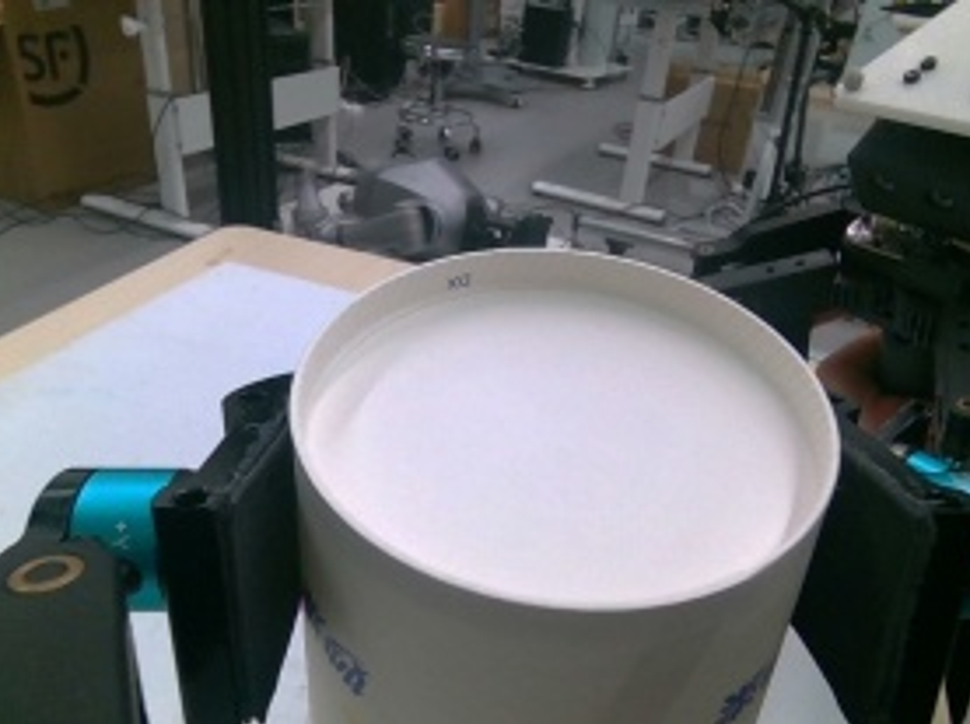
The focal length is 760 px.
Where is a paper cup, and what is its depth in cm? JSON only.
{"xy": [562, 424], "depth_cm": 8.8}
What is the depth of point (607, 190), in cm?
288.1
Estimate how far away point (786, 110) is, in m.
1.601
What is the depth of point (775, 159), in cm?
164.8
